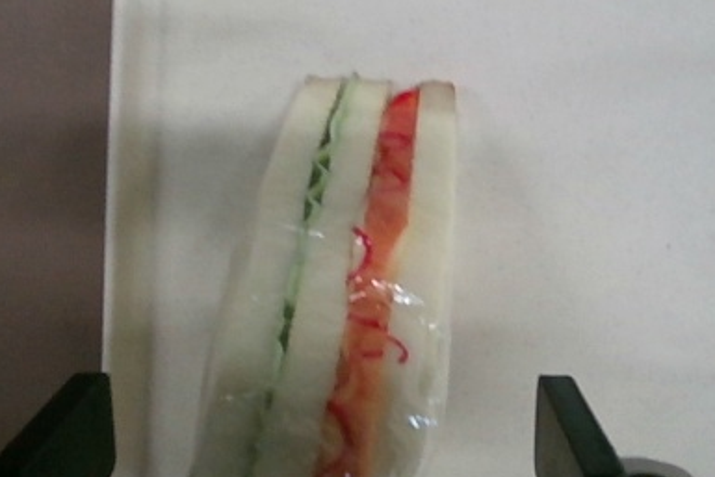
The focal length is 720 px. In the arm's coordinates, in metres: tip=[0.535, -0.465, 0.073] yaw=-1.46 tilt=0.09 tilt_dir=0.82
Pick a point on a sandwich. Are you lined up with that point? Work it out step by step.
Sandwich: at (333, 314)
Where the gripper would land: (330, 386)
Error right in the image ≈ -0.001 m
Error up in the image ≈ 0.013 m
Image right, in the arm's axes = (cos(yaw), sin(yaw)) = (cos(-1.46), sin(-1.46)) = (0.111, -0.994)
Image up, in the arm's axes = (-sin(yaw), cos(yaw)) = (0.994, 0.111)
Move = error right · image right + error up · image up = -0.001 · (0.111, -0.994) + 0.013 · (0.994, 0.111) = (0.013, 0.002) m
Target = tip + move = (0.535, -0.465) + (0.013, 0.002) = (0.548, -0.463) m
Length of the move = √(0.013² + 0.002²) = 0.013 m
Lined up (within 0.02 m)? 0.013 < 0.02, so yes
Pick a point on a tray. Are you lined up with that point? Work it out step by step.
Tray: at (676, 36)
Where the gripper would land: (330, 386)
Error right in the image ≈ 0.099 m
Error up in the image ≈ 0.082 m
Image right, in the arm's axes = (cos(yaw), sin(yaw)) = (cos(-1.46), sin(-1.46)) = (0.111, -0.994)
Image up, in the arm's axes = (-sin(yaw), cos(yaw)) = (0.994, 0.111)
Move = error right · image right + error up · image up = 0.099 · (0.111, -0.994) + 0.082 · (0.994, 0.111) = (0.092, -0.089) m
Target = tip + move = (0.535, -0.465) + (0.092, -0.089) = (0.627, -0.554) m
Length of the move = √(0.092² + (-0.089)²) = 0.128 m
Lined up (within 0.02 m)? 0.128 ≥ 0.02, so no
